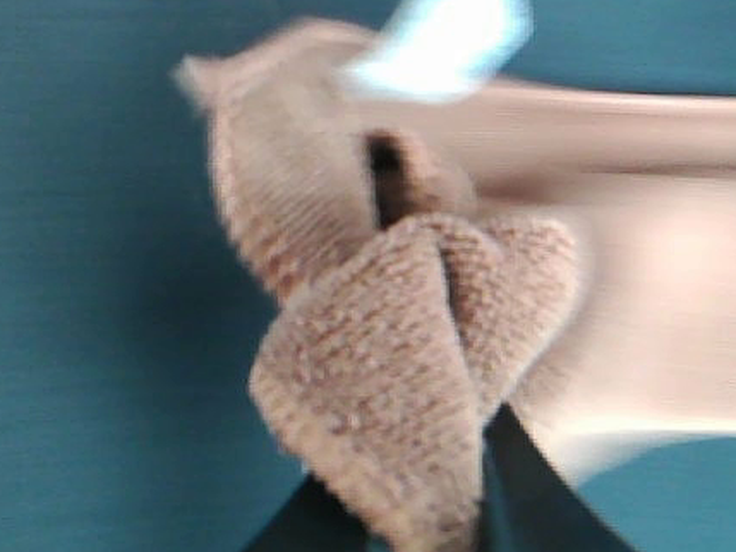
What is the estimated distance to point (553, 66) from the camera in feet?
0.848

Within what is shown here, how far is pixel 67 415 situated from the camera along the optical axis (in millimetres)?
234

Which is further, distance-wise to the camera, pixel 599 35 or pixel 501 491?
pixel 599 35

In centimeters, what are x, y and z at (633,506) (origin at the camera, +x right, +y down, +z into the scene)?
(8.6, 7.4, 27.5)

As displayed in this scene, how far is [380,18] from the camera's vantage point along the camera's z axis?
9.64 inches

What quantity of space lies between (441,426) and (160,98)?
0.167 meters

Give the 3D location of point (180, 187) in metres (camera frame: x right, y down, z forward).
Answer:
(-0.051, -0.024, 0.235)

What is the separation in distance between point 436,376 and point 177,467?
161mm

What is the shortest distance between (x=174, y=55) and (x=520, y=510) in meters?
0.184

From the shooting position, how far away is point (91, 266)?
0.760 ft

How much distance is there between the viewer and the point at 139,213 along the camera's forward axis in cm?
23.3

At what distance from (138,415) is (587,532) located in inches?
7.02

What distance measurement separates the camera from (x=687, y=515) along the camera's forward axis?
0.936ft

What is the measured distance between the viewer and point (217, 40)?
9.29 inches

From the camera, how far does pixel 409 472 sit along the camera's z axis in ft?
0.292

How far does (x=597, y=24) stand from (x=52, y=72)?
16.2 cm

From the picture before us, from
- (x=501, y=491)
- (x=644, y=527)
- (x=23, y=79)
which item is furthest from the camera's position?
(x=644, y=527)

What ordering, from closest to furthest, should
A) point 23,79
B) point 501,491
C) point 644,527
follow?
1. point 501,491
2. point 23,79
3. point 644,527

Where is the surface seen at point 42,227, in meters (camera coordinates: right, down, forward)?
(-0.085, -0.013, 0.228)

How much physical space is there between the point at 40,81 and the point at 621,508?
21.3cm

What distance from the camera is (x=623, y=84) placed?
0.872 feet

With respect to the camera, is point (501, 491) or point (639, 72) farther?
point (639, 72)
